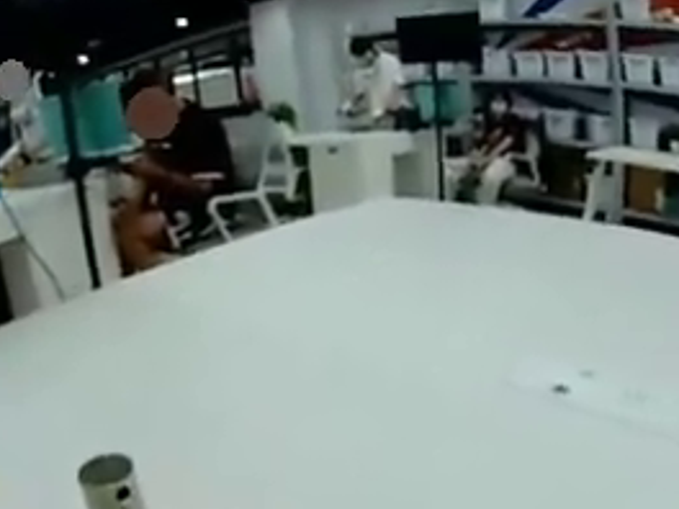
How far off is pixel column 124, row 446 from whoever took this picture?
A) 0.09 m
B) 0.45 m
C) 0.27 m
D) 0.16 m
C) 0.27 m
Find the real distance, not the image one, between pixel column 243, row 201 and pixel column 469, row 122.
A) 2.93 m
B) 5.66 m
A) 2.93 m
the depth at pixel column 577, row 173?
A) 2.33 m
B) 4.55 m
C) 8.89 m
B) 4.55 m
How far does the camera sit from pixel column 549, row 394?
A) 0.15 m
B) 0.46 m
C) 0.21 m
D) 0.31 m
D) 0.31 m
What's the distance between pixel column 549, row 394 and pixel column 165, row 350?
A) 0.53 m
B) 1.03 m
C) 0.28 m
C) 0.28 m
